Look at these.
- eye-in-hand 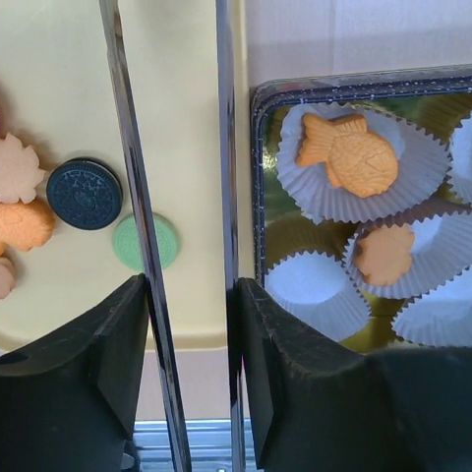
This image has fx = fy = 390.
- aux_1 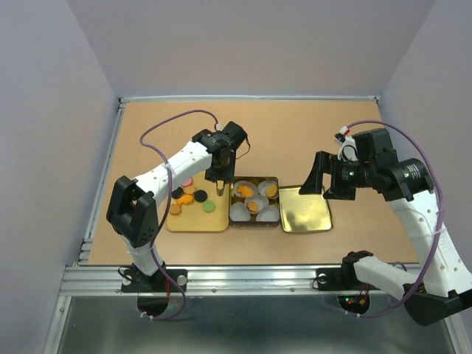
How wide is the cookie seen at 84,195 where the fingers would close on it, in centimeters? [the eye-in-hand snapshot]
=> Maybe 4.7 centimeters.
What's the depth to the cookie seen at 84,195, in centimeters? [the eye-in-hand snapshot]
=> Somewhere near 23.5 centimeters.
